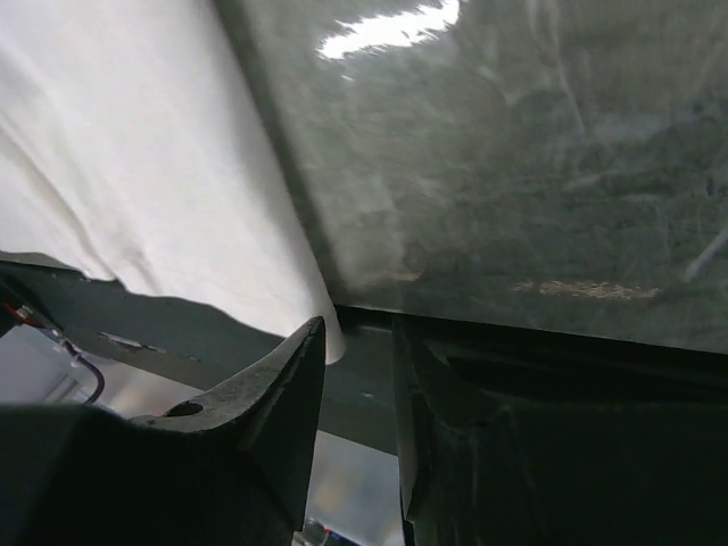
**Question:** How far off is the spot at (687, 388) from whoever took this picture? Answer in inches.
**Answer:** about 4.4 inches

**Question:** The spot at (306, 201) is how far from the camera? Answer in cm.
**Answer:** about 12.5 centimeters

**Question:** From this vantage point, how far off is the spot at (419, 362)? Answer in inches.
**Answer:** about 4.0 inches

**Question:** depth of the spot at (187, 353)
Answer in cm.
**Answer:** about 29.2 centimeters

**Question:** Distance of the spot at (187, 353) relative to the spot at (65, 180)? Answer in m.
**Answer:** about 0.149 meters

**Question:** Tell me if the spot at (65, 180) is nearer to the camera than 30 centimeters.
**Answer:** yes

